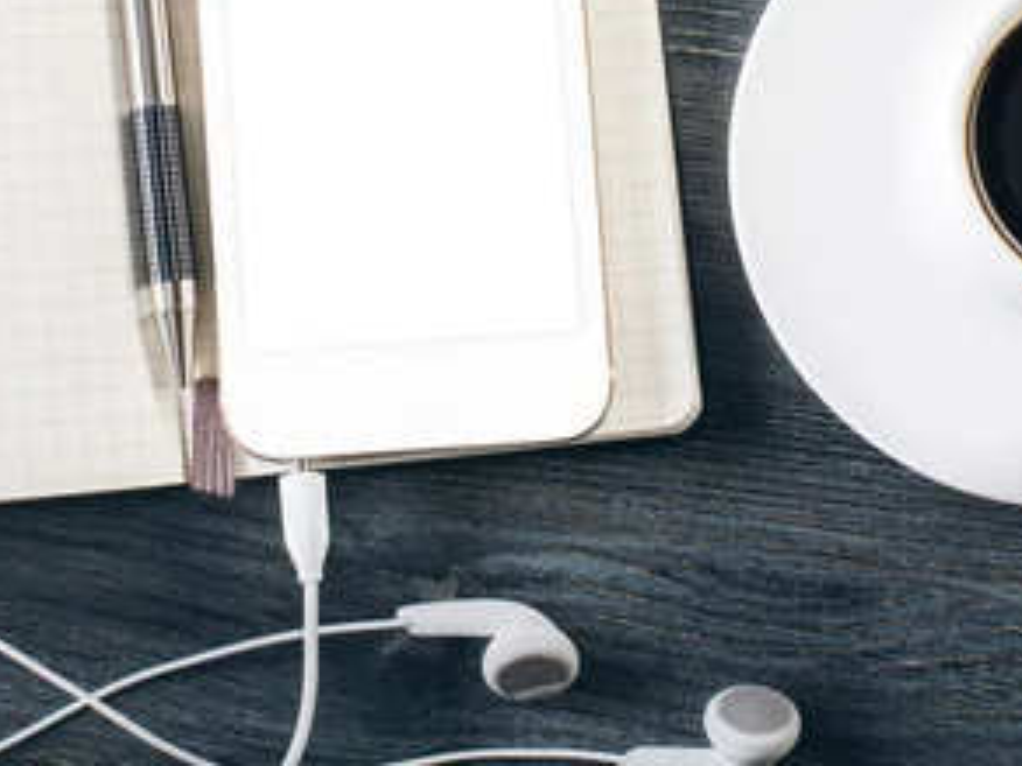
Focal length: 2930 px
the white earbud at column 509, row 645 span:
33 mm
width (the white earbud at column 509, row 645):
16 mm
